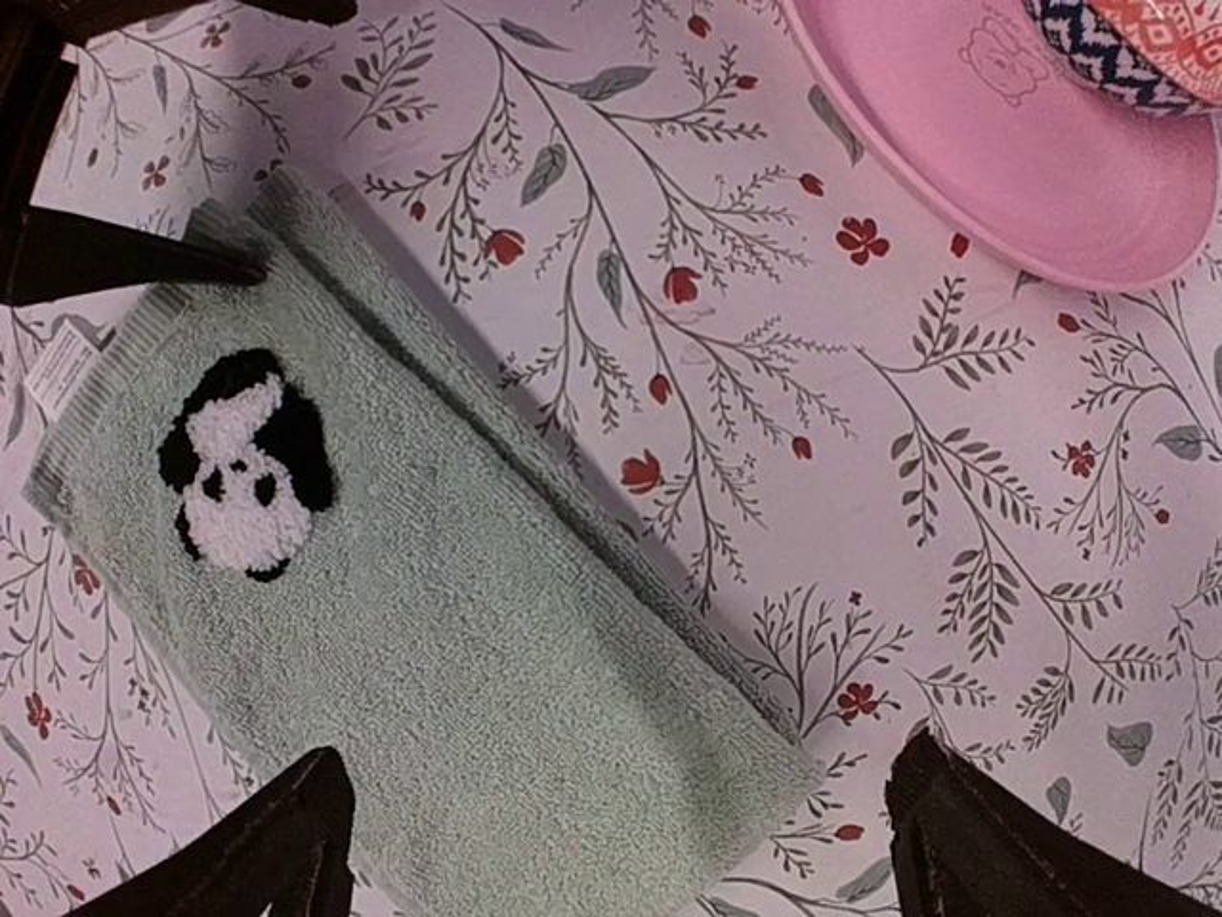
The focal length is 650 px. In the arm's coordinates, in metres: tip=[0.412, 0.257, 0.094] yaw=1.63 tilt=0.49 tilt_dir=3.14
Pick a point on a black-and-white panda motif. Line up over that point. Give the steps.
Black-and-white panda motif: at (243, 449)
Spot straight below the gripper: (612, 669)
Error right in the image ≈ -0.103 m
Error up in the image ≈ 0.060 m
Image right, in the arm's axes = (cos(yaw), sin(yaw)) = (cos(1.63), sin(1.63)) = (-0.059, 0.998)
Image up, in the arm's axes = (-sin(yaw), cos(yaw)) = (-0.998, -0.059)
Move = error right · image right + error up · image up = -0.103 · (-0.059, 0.998) + 0.060 · (-0.998, -0.059) = (-0.054, -0.106) m
Target = tip + move = (0.412, 0.257) + (-0.054, -0.106) = (0.358, 0.151) m
Length of the move = √((-0.054)² + (-0.106)²) = 0.119 m
Lined up before the move (within 0.02 m)? 0.119 ≥ 0.02, so no
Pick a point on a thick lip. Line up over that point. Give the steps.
Thick lip: at (863, 125)
Spot straight below the gripper: (612, 669)
Error right in the image ≈ 0.074 m
Error up in the image ≈ 0.146 m
Image right, in the arm's axes = (cos(yaw), sin(yaw)) = (cos(1.63), sin(1.63)) = (-0.059, 0.998)
Image up, in the arm's axes = (-sin(yaw), cos(yaw)) = (-0.998, -0.059)
Move = error right · image right + error up · image up = 0.074 · (-0.059, 0.998) + 0.146 · (-0.998, -0.059) = (-0.150, 0.065) m
Target = tip + move = (0.412, 0.257) + (-0.150, 0.065) = (0.262, 0.322) m
Length of the move = √((-0.150)² + 0.065²) = 0.163 m
Lined up before the move (within 0.02 m)? 0.163 ≥ 0.02, so no
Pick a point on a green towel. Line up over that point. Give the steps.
Green towel: at (363, 562)
Spot straight below the gripper: (612, 669)
Error right in the image ≈ -0.065 m
Error up in the image ≈ 0.029 m
Image right, in the arm's axes = (cos(yaw), sin(yaw)) = (cos(1.63), sin(1.63)) = (-0.059, 0.998)
Image up, in the arm's axes = (-sin(yaw), cos(yaw)) = (-0.998, -0.059)
Move = error right · image right + error up · image up = -0.065 · (-0.059, 0.998) + 0.029 · (-0.998, -0.059) = (-0.025, -0.067) m
Target = tip + move = (0.412, 0.257) + (-0.025, -0.067) = (0.387, 0.190) m
Length of the move = √((-0.025)² + (-0.067)²) = 0.072 m
Lined up before the move (within 0.02 m)? 0.072 ≥ 0.02, so no
